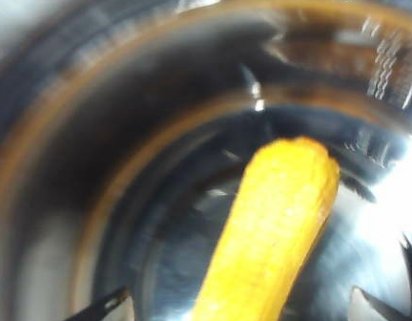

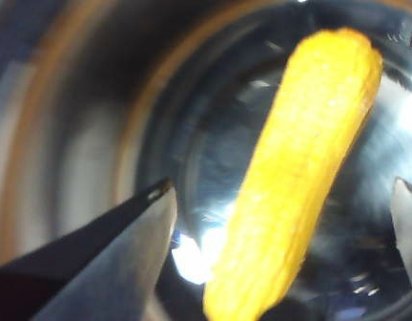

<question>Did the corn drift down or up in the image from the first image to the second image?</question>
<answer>up</answer>
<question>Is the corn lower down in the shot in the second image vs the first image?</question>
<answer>no</answer>
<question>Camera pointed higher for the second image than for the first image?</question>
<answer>no</answer>
